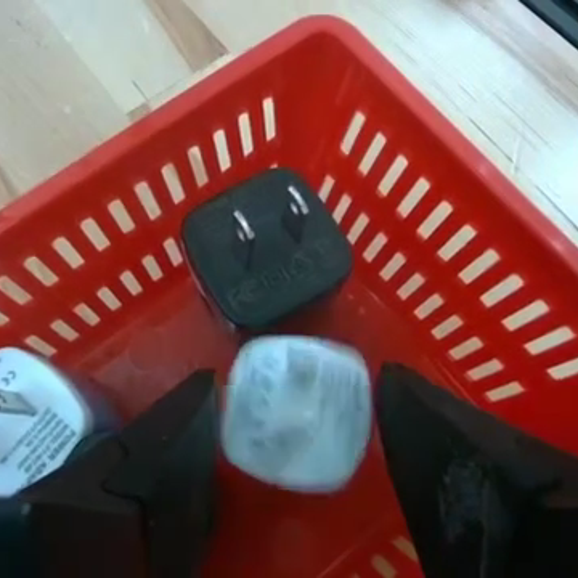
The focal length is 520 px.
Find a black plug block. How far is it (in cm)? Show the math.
Position in the image: (265, 246)
Opposite edges: (199, 286), (329, 212)
Span in the image = sqrt((329 - 199)^2 + (286 - 212)^2) = 150 px
Physical span ≈ 3.4 cm
Depth = focal length * physical span / span in the image = 520 * 3.4 / 150 = 11.8 cm
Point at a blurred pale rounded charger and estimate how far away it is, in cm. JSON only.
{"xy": [291, 408], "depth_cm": 9.9}
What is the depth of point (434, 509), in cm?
8.0
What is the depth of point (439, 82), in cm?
17.9
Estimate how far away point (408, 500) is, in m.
0.09
